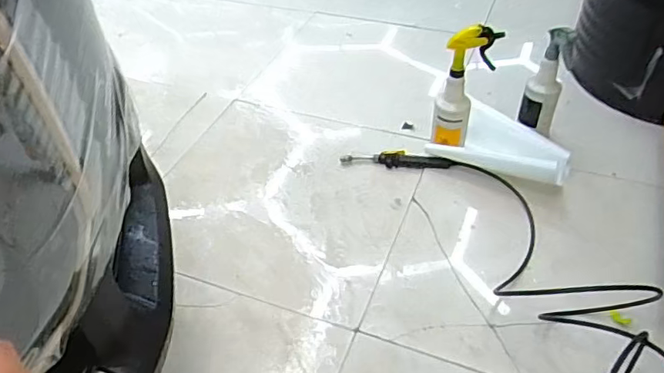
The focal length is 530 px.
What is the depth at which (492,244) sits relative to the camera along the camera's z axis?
1.155 m

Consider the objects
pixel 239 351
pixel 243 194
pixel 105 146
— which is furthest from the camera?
pixel 243 194

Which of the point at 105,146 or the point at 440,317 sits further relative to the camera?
the point at 440,317

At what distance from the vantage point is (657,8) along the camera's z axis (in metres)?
1.381

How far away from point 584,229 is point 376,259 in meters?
0.709

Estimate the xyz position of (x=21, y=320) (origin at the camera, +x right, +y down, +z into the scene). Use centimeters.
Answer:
(-24.6, 10.7, 42.5)

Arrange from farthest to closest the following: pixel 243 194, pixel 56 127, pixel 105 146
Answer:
pixel 243 194 > pixel 105 146 > pixel 56 127

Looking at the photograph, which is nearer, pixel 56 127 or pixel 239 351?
pixel 56 127

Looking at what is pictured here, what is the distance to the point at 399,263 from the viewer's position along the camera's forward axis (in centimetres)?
108.3

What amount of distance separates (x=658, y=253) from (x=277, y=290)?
818 millimetres

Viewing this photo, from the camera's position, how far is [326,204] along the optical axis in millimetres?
1238

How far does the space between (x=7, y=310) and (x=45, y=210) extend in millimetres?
83

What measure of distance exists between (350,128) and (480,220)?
46.6 centimetres

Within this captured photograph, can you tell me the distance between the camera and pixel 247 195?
49.11 inches

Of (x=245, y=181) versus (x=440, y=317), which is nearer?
(x=440, y=317)

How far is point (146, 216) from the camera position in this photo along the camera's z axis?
0.779m

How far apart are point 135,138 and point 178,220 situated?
414 millimetres

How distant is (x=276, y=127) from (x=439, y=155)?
17.32 inches

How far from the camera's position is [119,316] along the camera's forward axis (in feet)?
2.128

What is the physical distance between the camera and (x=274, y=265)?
1103mm

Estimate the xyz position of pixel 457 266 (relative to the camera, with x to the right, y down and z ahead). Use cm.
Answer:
(26.0, 16.5, 110.4)

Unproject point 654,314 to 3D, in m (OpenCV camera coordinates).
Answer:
(0.565, 0.223, 0.937)

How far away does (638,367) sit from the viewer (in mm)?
828
